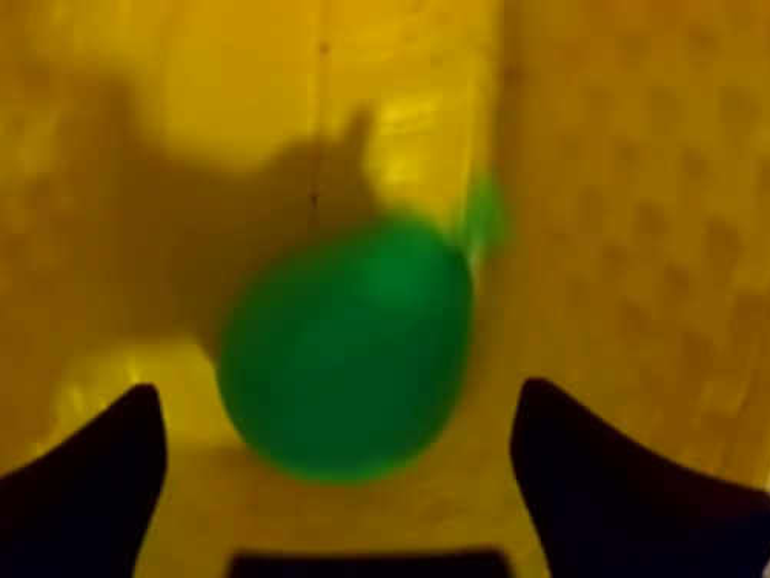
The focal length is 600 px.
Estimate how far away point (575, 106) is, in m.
0.160
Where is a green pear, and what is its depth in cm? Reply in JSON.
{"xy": [346, 351], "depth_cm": 18.3}
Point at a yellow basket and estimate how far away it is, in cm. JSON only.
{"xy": [0, 231], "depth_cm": 12.0}
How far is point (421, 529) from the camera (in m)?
0.233
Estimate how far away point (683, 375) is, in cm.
13.0
